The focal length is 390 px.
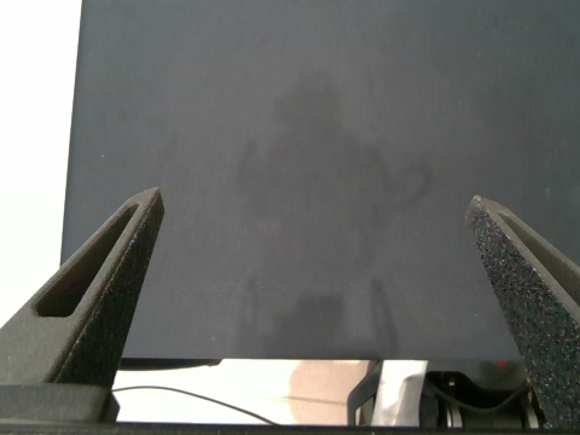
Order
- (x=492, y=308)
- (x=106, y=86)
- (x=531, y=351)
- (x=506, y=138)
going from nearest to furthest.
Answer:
(x=531, y=351) < (x=492, y=308) < (x=506, y=138) < (x=106, y=86)

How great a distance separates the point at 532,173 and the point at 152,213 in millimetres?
341

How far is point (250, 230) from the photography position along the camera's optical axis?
1.152ft

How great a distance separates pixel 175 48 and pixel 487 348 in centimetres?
39.2

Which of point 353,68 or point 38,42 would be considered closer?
point 353,68

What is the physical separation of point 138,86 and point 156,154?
0.073 m

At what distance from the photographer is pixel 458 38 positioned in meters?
0.366

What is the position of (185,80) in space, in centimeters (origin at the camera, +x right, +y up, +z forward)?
(-10.1, 13.3, 37.6)

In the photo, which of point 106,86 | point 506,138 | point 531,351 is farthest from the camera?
point 106,86

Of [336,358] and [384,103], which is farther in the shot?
[384,103]

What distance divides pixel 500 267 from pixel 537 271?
0.057 ft

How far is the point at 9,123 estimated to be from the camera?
383mm

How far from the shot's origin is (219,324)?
340 mm

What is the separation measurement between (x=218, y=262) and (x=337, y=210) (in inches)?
4.56

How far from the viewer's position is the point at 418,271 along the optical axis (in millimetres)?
336

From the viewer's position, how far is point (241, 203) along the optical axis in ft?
1.166

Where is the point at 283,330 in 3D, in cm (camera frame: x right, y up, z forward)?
(-0.6, -9.7, 33.6)

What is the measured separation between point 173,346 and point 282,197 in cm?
16.2

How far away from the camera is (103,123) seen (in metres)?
0.374

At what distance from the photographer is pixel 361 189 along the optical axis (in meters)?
0.350

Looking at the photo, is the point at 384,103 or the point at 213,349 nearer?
the point at 213,349

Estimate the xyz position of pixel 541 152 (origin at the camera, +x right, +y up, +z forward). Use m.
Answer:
(0.220, 0.057, 0.344)

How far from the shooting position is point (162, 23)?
0.387 m
